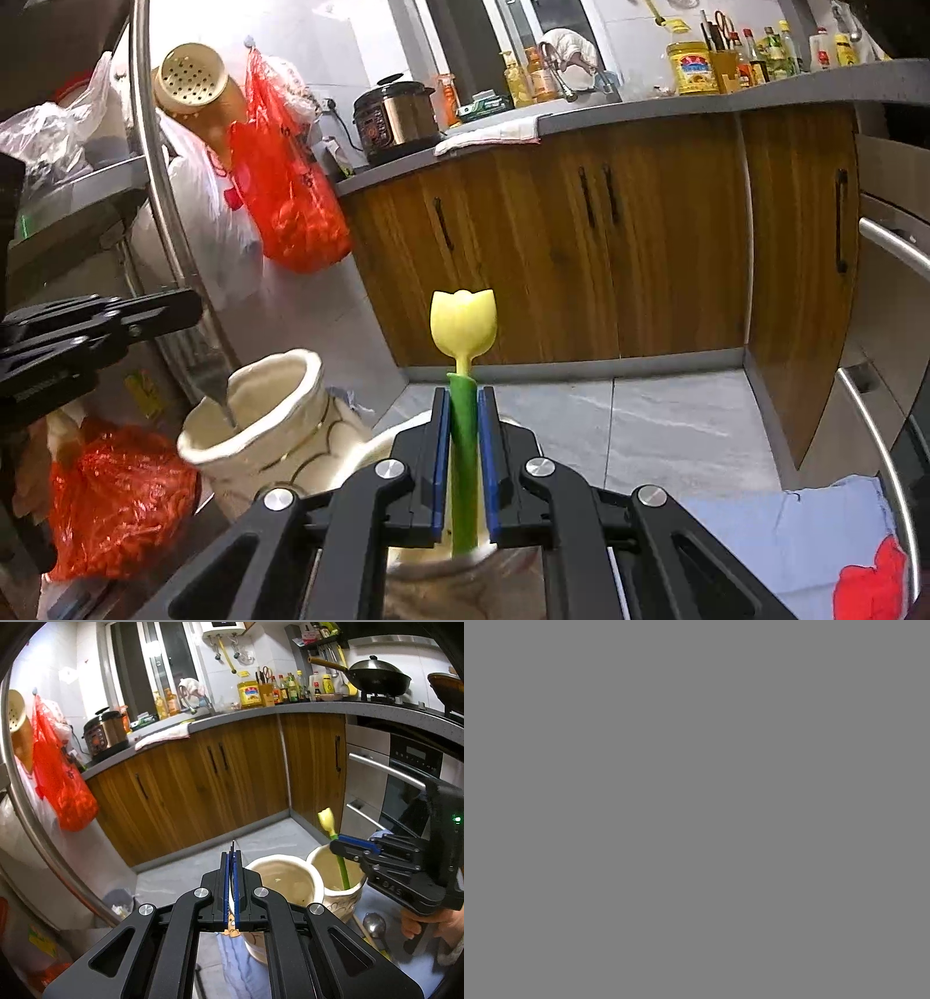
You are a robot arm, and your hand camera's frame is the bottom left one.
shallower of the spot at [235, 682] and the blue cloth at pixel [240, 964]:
The blue cloth at pixel [240, 964].
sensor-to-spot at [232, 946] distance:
22.0 cm.
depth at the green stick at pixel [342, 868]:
18.2 cm.
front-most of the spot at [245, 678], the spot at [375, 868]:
The spot at [375, 868].
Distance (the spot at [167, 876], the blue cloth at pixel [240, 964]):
99.0 cm.
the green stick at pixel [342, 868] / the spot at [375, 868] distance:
7.3 cm.
